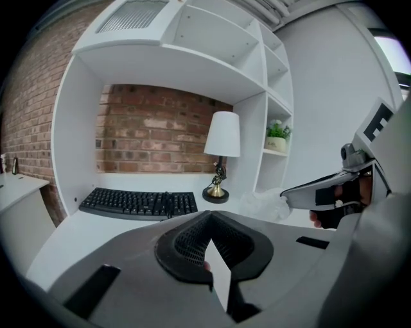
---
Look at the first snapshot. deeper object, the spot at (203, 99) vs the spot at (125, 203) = spot at (203, 99)
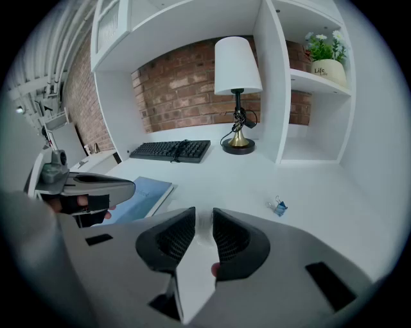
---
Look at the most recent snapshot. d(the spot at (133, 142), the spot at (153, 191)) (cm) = 45.5
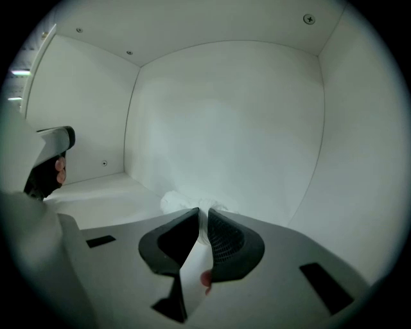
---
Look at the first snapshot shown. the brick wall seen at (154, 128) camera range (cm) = 44.5
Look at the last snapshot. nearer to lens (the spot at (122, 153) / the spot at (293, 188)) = spot at (293, 188)
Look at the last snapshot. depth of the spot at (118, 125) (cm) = 18.9
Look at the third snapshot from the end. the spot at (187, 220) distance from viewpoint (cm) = 8.2
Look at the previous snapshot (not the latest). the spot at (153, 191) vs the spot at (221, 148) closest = spot at (153, 191)
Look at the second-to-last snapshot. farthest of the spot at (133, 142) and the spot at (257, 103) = spot at (133, 142)
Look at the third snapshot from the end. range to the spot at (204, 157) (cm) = 59.4
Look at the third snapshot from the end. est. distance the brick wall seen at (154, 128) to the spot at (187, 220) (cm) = 50.2
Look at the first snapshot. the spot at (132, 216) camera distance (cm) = 22.3
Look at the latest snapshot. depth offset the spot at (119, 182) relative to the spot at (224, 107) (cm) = 7.3
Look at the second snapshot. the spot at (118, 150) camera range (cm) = 40.8
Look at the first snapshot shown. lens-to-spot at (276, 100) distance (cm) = 34.4
